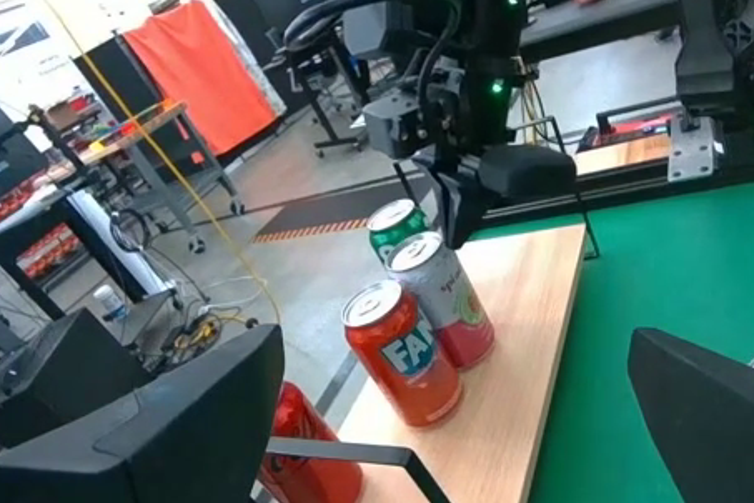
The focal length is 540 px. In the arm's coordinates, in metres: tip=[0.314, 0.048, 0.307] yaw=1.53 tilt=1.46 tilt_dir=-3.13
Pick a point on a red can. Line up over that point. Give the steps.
Red can: pixel (313, 485)
Where the gripper would land: below the image
Error right in the image ≈ -0.185 m
Error up in the image ≈ 0.193 m
Image right, in the arm's axes = (cos(yaw), sin(yaw)) = (cos(1.53), sin(1.53)) = (0.041, 0.999)
Image up, in the arm's axes = (-sin(yaw), cos(yaw)) = (-0.999, 0.041)
Move = error right * image right + error up * image up = -0.185 * (0.041, 0.999) + 0.193 * (-0.999, 0.041) = (-0.200, -0.177) m
New position = tip + move = (0.314, 0.048) + (-0.200, -0.177) = (0.114, -0.129) m
Length of the move = sqrt((-0.200)^2 + (-0.177)^2) = 0.267 m
Lined up before moving (within 0.02 m)? 0.267 >= 0.02, so no
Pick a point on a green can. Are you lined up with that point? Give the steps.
Green can: pixel (395, 224)
Where the gripper would land: below the image
Error right in the image ≈ -0.085 m
Error up in the image ≈ 0.407 m
Image right, in the arm's axes = (cos(yaw), sin(yaw)) = (cos(1.53), sin(1.53)) = (0.041, 0.999)
Image up, in the arm's axes = (-sin(yaw), cos(yaw)) = (-0.999, 0.041)
Move = error right * image right + error up * image up = -0.085 * (0.041, 0.999) + 0.407 * (-0.999, 0.041) = (-0.410, -0.068) m
New position = tip + move = (0.314, 0.048) + (-0.410, -0.068) = (-0.096, -0.020) m
Length of the move = sqrt((-0.410)^2 + (-0.068)^2) = 0.416 m
Lined up (within 0.02 m)? 0.416 >= 0.02, so no
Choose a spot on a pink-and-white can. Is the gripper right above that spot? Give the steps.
Pink-and-white can: pixel (425, 265)
Where the gripper would land: below the image
Error right in the image ≈ -0.058 m
Error up in the image ≈ 0.311 m
Image right, in the arm's axes = (cos(yaw), sin(yaw)) = (cos(1.53), sin(1.53)) = (0.041, 0.999)
Image up, in the arm's axes = (-sin(yaw), cos(yaw)) = (-0.999, 0.041)
Move = error right * image right + error up * image up = -0.058 * (0.041, 0.999) + 0.311 * (-0.999, 0.041) = (-0.313, -0.045) m
New position = tip + move = (0.314, 0.048) + (-0.313, -0.045) = (0.001, 0.003) m
Length of the move = sqrt((-0.313)^2 + (-0.045)^2) = 0.316 m
Lined up (within 0.02 m)? 0.316 >= 0.02, so no
